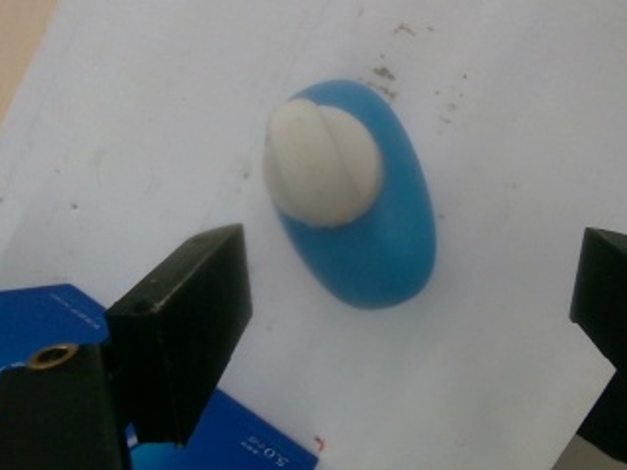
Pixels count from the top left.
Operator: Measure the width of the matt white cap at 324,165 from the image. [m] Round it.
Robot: 0.03 m.
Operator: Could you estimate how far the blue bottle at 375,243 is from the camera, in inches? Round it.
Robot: 5 in.
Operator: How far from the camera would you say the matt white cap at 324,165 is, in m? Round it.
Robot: 0.11 m.
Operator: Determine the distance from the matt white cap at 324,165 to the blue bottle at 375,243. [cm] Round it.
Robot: 4 cm.
